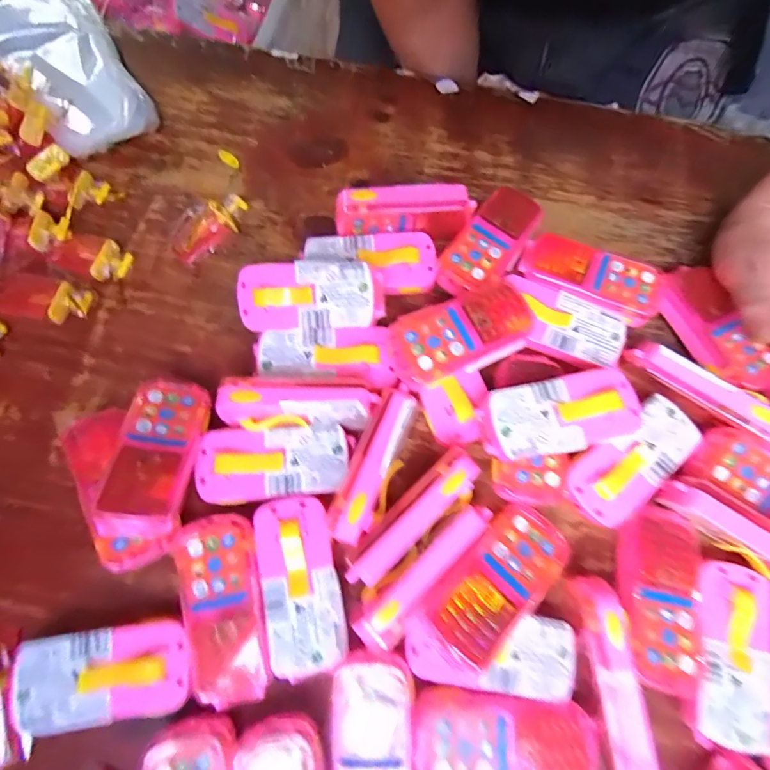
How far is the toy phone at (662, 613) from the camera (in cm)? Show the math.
Edge pixels: (659, 506), (654, 689)
Physical size across the view ≈ 11.1 cm
Size in the image = √((659 - 654)² + (689 - 506)²) = 183 px
Focal length ≈ 430 px
Depth = focal length · physical size / size in the image = 430 · 11.1 / 183 = 26.1 cm
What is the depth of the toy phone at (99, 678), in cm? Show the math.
Edge pixels: (11, 694), (189, 662)
Physical size across the view ≈ 10.6 cm
Size in the image = √((189 - 11)² + (694 - 662)²) = 181 px
Depth = focal length · physical size / size in the image = 430 · 10.6 / 181 = 25.2 cm
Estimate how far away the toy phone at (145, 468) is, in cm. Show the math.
Edge pixels: (177, 381), (127, 538)
Physical size across the view ≈ 10.0 cm
Size in the image = √((177 - 127)² + (538 - 381)²) = 165 px
Depth = focal length · physical size / size in the image = 430 · 10.0 / 165 = 26.1 cm
